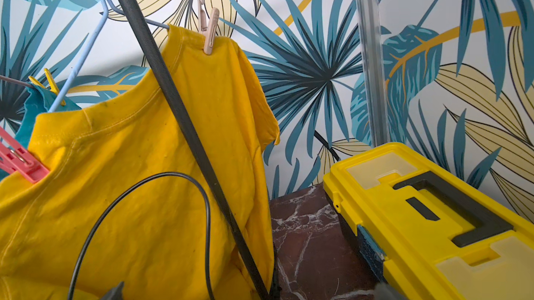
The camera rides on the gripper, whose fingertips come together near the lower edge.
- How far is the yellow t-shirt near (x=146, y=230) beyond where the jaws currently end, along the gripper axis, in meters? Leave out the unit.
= 0.136
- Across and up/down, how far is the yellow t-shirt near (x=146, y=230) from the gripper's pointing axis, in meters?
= 0.106 left, then 0.091 down
